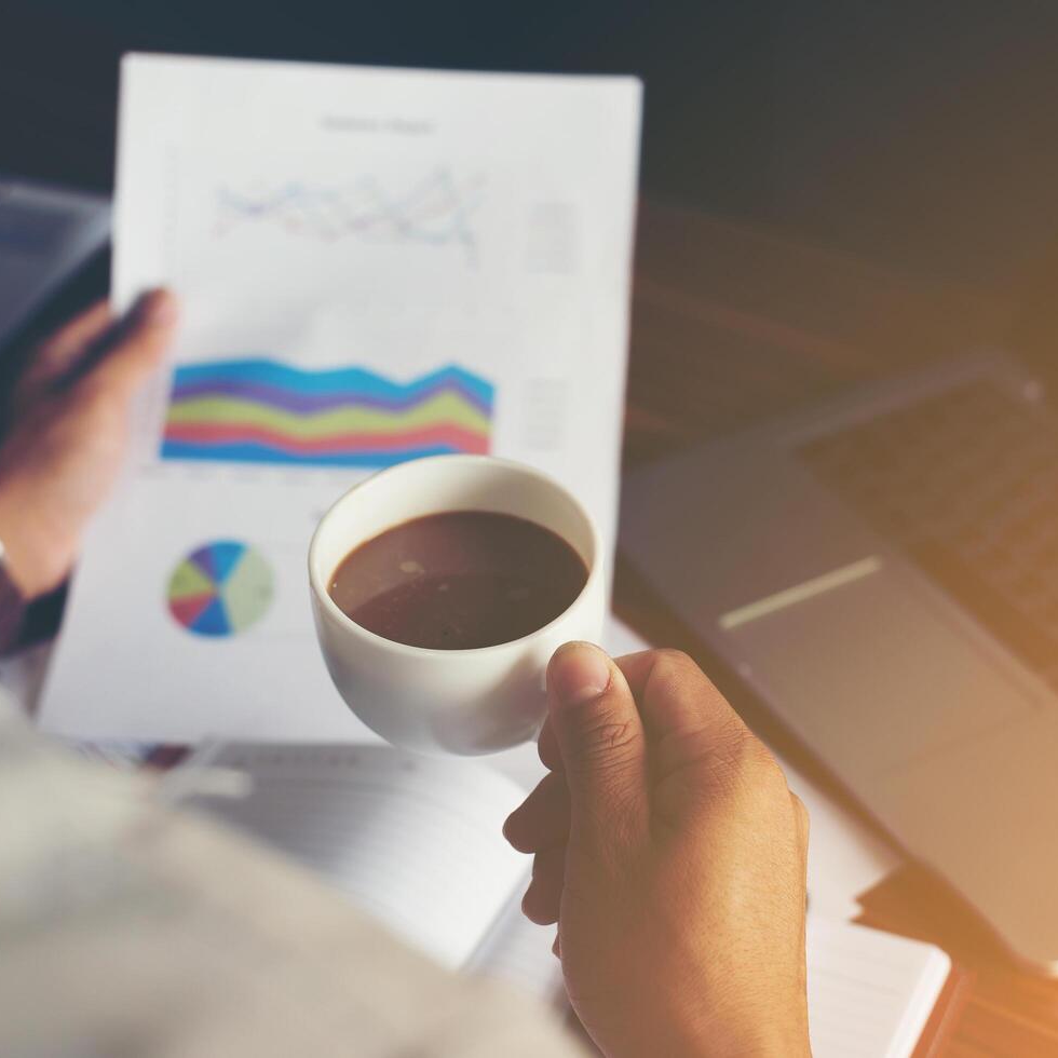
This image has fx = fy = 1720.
Measured along its longest side, the laptop trackpad at (871, 669) is about 5 inches.
The breadth of the paper document at (336, 355) is about 9 inches.
The distance from the white ceramic coffee cup at (448, 678) to the laptop trackpad at (871, 669) is 8 inches.
Edge to edge, the white ceramic coffee cup at (448, 678) spans 3 inches.
